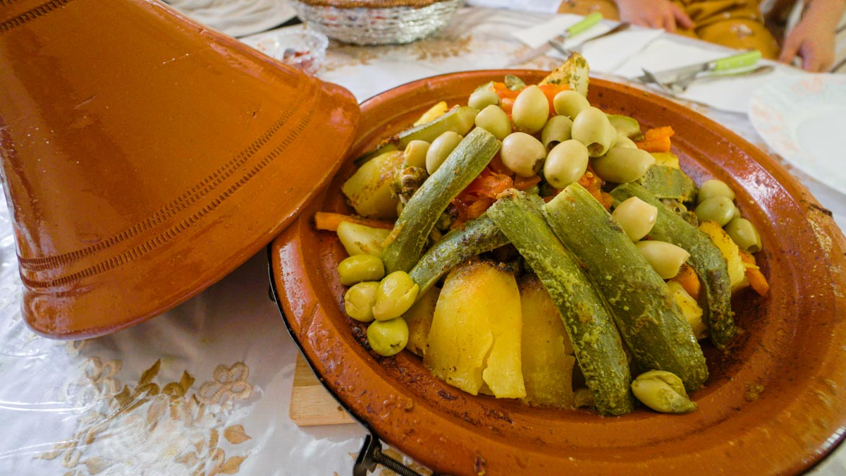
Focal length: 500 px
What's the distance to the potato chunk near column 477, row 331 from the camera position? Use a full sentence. Measured from the camera, the potato chunk near column 477, row 331 is 23.6 cm away.
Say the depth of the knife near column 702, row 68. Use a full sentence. The camera is separated from the knife near column 702, row 68 by 50.2 cm.
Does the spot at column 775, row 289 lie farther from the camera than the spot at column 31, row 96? Yes.
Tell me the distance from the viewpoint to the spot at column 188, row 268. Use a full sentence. The spot at column 188, row 268 sits 25.5 cm from the camera.
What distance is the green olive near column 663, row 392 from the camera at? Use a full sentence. The picture puts the green olive near column 663, row 392 at a depth of 22.3 cm.
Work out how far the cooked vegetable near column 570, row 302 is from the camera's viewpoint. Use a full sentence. Measured from the camera, the cooked vegetable near column 570, row 302 is 23.5 cm away.
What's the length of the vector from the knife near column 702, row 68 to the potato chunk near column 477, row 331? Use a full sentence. The distance separating the knife near column 702, row 68 and the potato chunk near column 477, row 331 is roughly 42.7 cm.
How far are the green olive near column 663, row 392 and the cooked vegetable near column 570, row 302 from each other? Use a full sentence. Going straight from the green olive near column 663, row 392 to the cooked vegetable near column 570, row 302 covers 5.5 cm.
